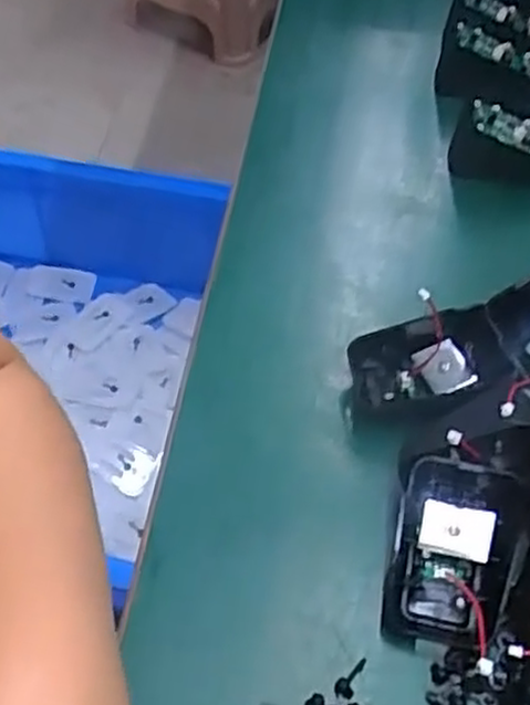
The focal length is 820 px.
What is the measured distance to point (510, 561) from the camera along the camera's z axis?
0.33 m

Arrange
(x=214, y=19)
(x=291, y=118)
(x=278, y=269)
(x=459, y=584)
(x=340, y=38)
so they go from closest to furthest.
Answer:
(x=459, y=584) < (x=278, y=269) < (x=291, y=118) < (x=340, y=38) < (x=214, y=19)

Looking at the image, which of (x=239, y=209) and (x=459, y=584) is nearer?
(x=459, y=584)

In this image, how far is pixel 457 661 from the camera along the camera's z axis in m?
0.33

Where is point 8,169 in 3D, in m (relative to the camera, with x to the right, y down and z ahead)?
(-0.259, -0.185, 0.814)

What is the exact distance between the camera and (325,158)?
1.672 feet

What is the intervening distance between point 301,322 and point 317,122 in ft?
0.55

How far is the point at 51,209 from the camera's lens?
0.84 meters

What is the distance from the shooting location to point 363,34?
0.62 metres

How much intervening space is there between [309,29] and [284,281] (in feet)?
0.83

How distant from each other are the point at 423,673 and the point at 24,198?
2.174 feet

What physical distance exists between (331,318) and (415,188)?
118 mm

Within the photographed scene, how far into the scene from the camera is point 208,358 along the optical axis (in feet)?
1.35

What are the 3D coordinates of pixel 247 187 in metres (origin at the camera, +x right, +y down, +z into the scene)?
(-0.011, -0.100, 0.495)

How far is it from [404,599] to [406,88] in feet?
1.19

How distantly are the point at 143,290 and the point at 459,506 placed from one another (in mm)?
591

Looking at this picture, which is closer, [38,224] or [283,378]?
[283,378]

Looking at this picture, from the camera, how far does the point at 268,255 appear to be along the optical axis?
45.6 centimetres

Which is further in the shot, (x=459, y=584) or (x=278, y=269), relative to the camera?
(x=278, y=269)

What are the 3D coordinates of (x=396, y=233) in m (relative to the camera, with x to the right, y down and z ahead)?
(0.075, -0.068, 0.476)

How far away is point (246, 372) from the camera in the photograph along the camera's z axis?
40.8cm

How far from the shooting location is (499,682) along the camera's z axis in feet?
1.04

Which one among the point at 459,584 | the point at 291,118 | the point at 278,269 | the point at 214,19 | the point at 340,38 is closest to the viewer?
the point at 459,584
